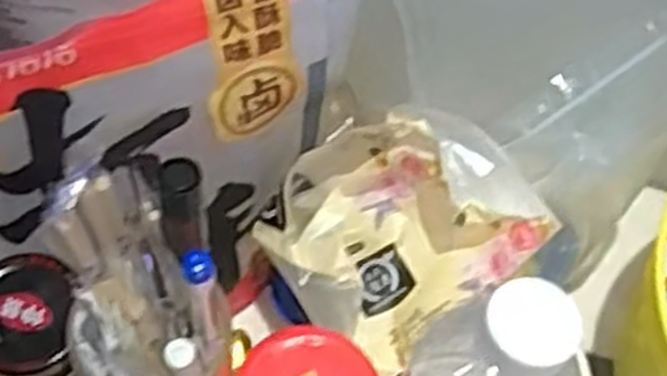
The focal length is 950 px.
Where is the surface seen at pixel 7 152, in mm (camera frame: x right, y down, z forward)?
(-142, -15, 401)

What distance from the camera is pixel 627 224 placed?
613 millimetres

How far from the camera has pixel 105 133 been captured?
41.2 cm

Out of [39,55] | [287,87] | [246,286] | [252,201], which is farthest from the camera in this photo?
[246,286]

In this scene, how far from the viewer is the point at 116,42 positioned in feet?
1.263

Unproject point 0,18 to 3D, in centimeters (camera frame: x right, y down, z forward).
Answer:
(-15.7, -8.0, 43.1)

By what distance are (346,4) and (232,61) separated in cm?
5.9

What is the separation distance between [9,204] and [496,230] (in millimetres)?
230

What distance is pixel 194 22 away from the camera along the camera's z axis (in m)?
0.395

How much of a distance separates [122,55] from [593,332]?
0.343 metres

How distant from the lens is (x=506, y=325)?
33.2 centimetres

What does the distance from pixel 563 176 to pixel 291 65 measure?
151 millimetres

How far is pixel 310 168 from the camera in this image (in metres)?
0.483

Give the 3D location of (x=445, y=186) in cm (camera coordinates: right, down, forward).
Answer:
(4.9, -0.1, 43.7)

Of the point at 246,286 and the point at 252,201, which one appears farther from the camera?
the point at 246,286

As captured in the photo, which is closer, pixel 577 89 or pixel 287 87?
pixel 287 87

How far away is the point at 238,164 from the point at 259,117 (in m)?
0.030

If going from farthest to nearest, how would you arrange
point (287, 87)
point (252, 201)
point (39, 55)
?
point (252, 201) > point (287, 87) > point (39, 55)

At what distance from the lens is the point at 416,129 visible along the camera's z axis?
0.444m

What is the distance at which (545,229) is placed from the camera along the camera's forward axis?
0.444 m

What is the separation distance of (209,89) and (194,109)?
0.041 feet

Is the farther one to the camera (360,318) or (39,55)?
(360,318)

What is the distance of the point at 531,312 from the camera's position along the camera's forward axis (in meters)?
0.335
